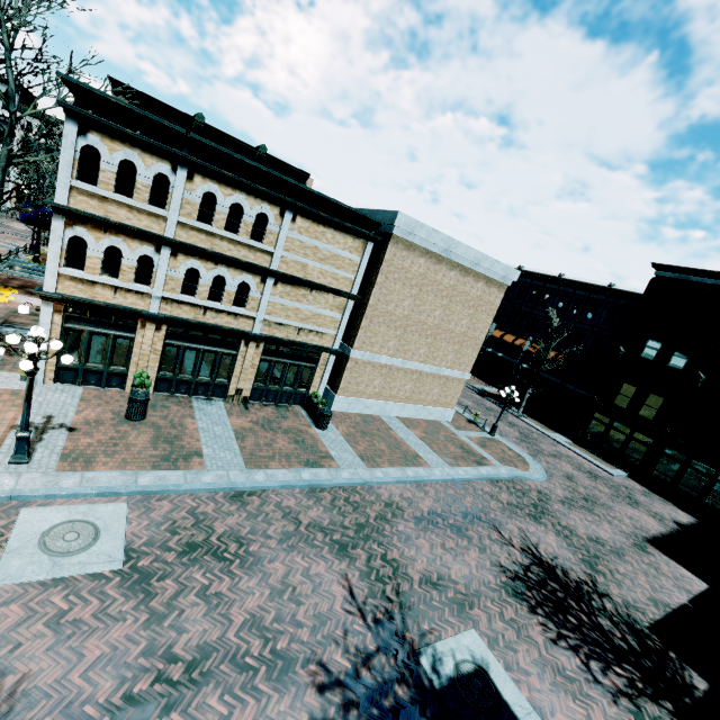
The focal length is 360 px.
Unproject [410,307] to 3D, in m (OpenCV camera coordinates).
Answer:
(2.68, -2.80, 19.25)

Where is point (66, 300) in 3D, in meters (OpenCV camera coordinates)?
(-9.92, -2.00, 12.19)

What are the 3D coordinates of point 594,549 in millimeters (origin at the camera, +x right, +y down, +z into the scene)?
(9829, 7944, 15086)

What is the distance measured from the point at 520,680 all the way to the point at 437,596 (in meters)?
2.40

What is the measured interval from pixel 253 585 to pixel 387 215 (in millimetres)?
15550

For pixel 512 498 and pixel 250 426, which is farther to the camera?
pixel 512 498

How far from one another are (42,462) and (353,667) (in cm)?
924

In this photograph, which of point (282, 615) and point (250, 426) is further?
point (250, 426)

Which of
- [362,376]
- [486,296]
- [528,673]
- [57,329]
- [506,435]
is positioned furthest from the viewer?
[506,435]

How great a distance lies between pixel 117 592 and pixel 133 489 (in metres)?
2.93

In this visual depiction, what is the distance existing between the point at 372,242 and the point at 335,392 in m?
7.84

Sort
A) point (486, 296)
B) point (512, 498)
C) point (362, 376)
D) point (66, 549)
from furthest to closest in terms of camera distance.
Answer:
point (486, 296), point (362, 376), point (512, 498), point (66, 549)

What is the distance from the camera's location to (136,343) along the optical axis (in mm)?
13711

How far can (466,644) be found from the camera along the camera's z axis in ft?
28.9

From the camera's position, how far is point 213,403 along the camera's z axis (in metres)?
15.6

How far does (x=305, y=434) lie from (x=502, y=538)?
877 cm

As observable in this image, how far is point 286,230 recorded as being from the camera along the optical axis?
14.6 meters

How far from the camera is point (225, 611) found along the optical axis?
25.0 feet

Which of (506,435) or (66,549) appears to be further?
(506,435)

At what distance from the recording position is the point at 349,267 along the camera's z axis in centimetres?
1666

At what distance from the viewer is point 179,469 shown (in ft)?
36.2

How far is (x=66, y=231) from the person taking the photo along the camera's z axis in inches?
455

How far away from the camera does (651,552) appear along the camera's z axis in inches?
650
